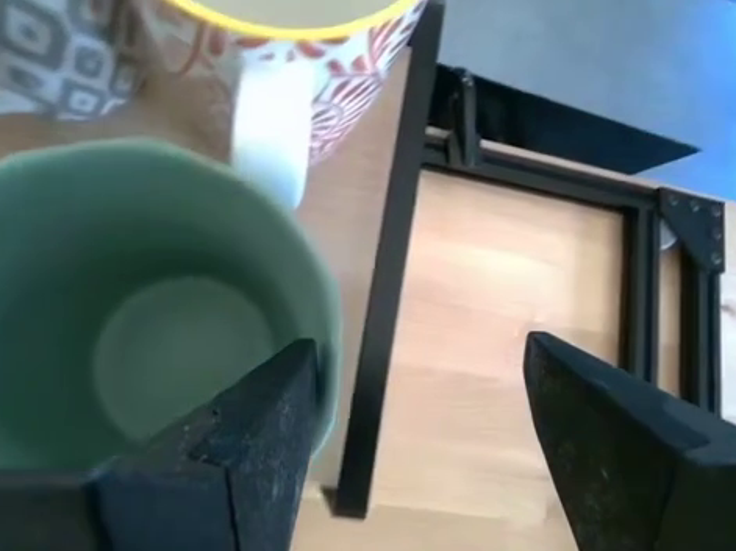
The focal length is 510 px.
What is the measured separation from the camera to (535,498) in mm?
354

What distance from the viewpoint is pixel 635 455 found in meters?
0.069

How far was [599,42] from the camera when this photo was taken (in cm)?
148.8

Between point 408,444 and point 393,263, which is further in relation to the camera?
point 408,444

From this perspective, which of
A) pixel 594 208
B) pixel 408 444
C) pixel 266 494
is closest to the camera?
pixel 266 494

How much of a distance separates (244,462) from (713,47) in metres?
2.013

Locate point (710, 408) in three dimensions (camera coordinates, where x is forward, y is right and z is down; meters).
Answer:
(0.370, 0.254, 0.099)

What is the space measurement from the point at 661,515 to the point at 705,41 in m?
1.977

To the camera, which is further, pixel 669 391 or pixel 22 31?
pixel 669 391

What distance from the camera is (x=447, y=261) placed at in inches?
14.69

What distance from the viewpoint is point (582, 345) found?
1.250ft

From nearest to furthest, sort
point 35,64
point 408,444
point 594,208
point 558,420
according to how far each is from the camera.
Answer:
point 558,420, point 35,64, point 408,444, point 594,208

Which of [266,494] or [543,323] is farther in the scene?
[543,323]

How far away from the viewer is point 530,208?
393mm

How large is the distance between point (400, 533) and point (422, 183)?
9.64 inches

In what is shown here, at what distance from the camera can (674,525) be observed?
0.204 ft

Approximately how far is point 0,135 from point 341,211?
0.131 m

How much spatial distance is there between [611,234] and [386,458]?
0.813 feet

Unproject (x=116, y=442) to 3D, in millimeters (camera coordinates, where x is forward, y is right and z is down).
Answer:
(150, -74, 49)

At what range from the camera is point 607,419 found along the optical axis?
76mm

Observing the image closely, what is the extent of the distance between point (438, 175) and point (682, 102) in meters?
1.501

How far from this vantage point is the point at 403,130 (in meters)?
0.186

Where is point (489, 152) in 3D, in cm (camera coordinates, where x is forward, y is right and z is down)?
(37.5, 9.0, -9.1)
